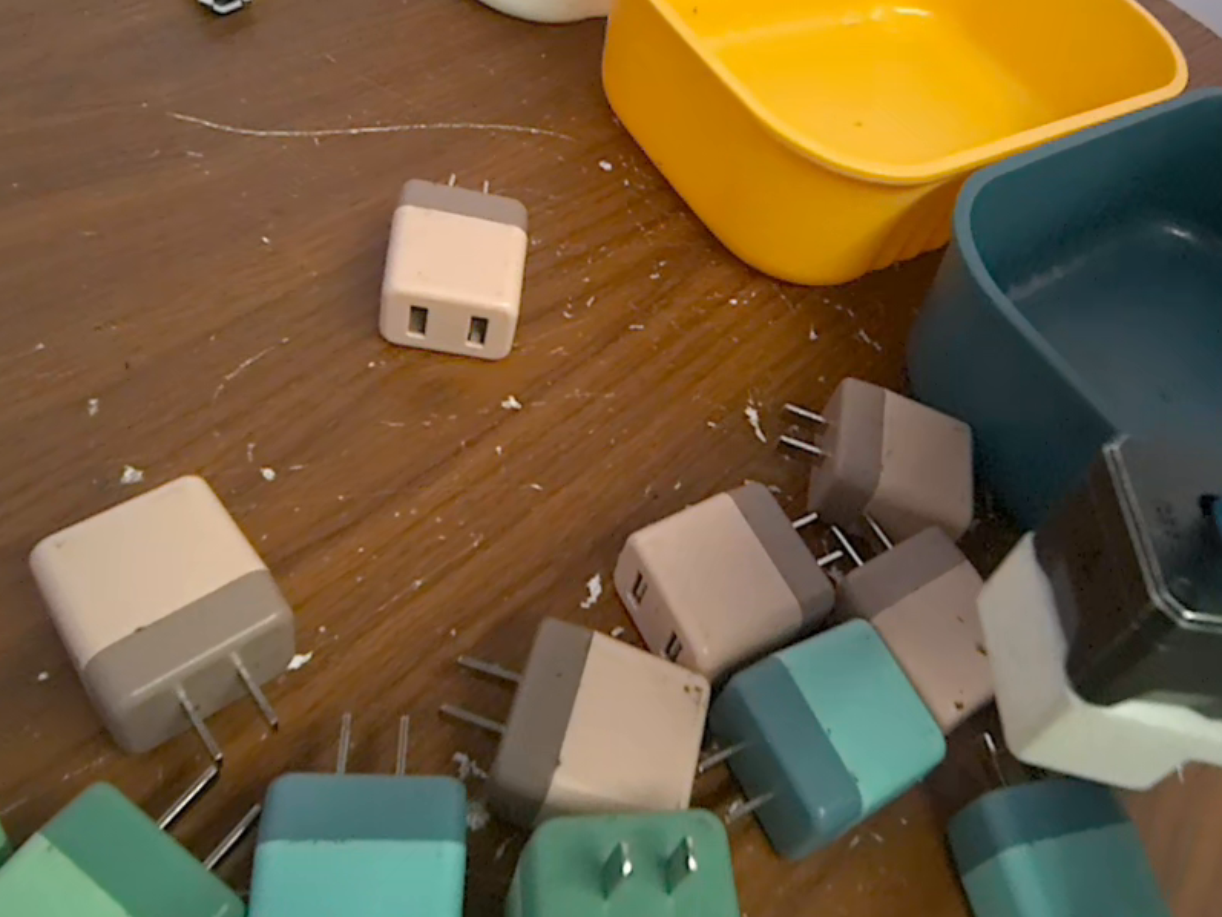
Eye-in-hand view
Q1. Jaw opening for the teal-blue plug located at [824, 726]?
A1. 50 millimetres

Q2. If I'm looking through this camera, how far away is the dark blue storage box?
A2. 458 millimetres

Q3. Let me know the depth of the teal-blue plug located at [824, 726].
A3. 253 millimetres

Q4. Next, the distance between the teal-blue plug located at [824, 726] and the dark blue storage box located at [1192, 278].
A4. 306 millimetres

